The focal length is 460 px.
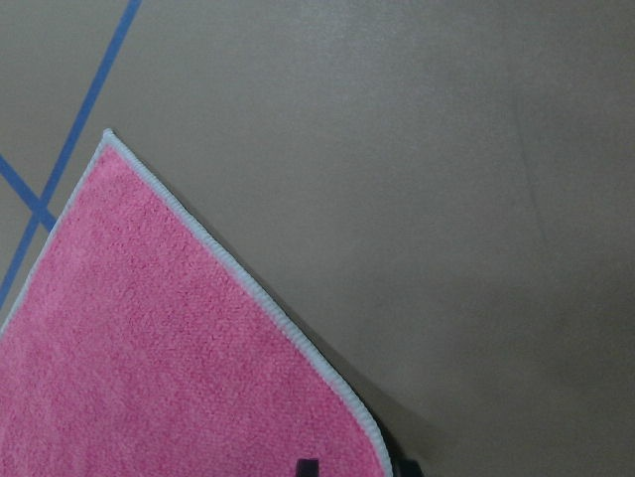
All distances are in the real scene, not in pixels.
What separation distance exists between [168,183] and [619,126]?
0.196 m

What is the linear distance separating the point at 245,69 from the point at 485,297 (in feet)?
0.488

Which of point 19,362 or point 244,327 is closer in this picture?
point 244,327

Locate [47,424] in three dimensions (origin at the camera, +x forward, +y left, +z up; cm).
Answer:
(26.4, 15.7, -10.9)

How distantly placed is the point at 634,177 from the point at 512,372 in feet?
0.237

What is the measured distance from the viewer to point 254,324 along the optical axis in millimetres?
199

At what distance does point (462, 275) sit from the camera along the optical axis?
0.163 m

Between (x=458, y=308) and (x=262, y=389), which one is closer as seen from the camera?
(x=458, y=308)

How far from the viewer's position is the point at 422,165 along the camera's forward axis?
0.173m

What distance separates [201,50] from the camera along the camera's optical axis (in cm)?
23.2

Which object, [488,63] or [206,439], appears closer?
[488,63]

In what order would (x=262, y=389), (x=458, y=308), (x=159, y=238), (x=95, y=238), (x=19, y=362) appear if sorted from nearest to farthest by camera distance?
(x=458, y=308), (x=262, y=389), (x=159, y=238), (x=95, y=238), (x=19, y=362)

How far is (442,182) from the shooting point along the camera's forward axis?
0.553ft

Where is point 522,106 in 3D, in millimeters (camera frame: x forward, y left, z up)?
(157, -70, 45)

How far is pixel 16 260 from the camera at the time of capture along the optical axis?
0.987 feet

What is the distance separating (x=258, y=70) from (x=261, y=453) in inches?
6.70

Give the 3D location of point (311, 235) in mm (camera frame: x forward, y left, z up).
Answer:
(193, 3, 1)

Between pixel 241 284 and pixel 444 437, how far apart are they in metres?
0.103

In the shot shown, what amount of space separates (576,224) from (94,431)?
0.248m

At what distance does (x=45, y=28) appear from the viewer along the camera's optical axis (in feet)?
0.998

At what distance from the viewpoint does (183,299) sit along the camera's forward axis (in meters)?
0.220

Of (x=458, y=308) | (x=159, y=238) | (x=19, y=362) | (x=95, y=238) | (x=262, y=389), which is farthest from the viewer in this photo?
(x=19, y=362)

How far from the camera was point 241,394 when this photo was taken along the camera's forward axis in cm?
19.9
